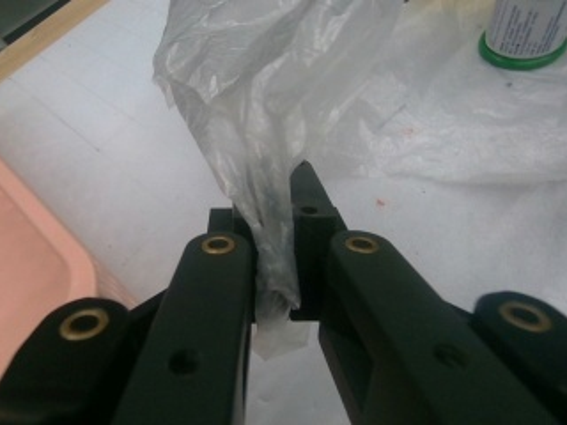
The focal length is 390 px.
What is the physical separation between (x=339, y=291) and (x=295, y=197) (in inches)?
1.23

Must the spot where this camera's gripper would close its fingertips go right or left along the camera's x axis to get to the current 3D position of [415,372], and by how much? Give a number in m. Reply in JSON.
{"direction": "right", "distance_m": 0.022}

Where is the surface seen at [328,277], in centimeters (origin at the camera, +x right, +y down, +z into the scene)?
(0.9, 1.4, 8.3)

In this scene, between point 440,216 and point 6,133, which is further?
point 6,133

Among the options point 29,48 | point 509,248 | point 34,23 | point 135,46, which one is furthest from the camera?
point 34,23

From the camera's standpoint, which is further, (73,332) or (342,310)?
(342,310)

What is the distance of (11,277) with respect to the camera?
190 millimetres

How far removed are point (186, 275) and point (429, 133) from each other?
162mm

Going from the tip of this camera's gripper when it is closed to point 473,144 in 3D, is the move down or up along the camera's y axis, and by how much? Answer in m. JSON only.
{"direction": "up", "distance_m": 0.027}

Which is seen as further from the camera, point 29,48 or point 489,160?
point 29,48

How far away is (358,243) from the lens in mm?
84

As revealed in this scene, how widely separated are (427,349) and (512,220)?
0.438ft

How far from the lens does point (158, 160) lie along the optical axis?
21.9cm

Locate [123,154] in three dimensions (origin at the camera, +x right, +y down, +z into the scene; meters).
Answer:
(-0.098, -0.035, 0.227)

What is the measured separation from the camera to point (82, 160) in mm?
231

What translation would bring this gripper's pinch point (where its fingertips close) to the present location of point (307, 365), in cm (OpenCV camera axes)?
(1.4, 6.3, 4.0)

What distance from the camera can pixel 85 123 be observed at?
250mm

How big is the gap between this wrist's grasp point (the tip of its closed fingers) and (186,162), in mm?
120

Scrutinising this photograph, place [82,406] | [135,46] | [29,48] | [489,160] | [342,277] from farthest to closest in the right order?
1. [29,48]
2. [135,46]
3. [489,160]
4. [342,277]
5. [82,406]

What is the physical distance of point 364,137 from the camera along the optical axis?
0.201 m

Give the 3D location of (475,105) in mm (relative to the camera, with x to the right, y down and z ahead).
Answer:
(94, -53, 199)

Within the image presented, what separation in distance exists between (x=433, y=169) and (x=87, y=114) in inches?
8.68

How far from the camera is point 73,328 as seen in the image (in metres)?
0.058

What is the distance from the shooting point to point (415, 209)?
175 millimetres

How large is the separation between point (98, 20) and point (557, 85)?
1.101ft

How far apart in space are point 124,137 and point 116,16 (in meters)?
0.153

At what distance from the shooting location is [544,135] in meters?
0.183
